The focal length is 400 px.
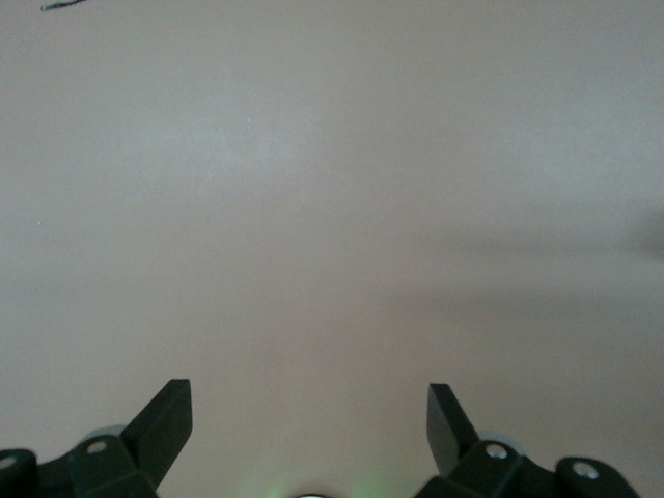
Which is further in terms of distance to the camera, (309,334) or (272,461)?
(272,461)

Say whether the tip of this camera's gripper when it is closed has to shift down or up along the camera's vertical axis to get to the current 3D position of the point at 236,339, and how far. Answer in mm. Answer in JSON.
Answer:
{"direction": "down", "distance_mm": 81}

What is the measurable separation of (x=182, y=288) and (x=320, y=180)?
0.943 ft

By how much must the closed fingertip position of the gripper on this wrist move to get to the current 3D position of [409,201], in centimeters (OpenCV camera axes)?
(12.3, -14.1, 45.0)

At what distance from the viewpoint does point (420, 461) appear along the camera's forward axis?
686 millimetres

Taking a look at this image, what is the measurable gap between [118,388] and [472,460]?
0.744m

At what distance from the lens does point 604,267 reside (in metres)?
0.614

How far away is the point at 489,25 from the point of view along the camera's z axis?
566 millimetres

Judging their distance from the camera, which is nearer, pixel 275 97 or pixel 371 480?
pixel 275 97

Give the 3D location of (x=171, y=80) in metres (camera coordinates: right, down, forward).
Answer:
(-0.247, -0.261, 0.602)

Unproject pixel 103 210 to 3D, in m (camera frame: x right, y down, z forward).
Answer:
(-0.373, -0.070, 0.642)

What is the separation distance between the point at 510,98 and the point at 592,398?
0.496 meters

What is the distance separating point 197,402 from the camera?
0.691 meters

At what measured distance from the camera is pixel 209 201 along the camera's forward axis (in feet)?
2.068

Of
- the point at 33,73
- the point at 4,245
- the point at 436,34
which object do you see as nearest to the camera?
the point at 436,34

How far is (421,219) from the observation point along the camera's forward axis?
61.7 cm

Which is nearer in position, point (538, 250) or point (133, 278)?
point (538, 250)

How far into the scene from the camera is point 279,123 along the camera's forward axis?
60.4cm

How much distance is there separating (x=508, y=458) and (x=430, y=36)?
60.3 cm

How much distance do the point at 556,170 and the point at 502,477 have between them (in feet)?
1.982

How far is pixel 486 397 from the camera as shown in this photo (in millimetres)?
661

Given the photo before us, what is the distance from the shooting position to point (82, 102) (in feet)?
2.017

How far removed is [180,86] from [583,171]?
2.025 ft

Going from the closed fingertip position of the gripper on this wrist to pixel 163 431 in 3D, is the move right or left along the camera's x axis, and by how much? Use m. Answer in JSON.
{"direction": "left", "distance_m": 0.044}

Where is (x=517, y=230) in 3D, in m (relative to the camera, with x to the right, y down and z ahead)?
(0.278, -0.035, 0.612)

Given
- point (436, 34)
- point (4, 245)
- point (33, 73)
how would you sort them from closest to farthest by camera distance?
point (436, 34), point (33, 73), point (4, 245)

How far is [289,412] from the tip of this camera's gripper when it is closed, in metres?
0.565
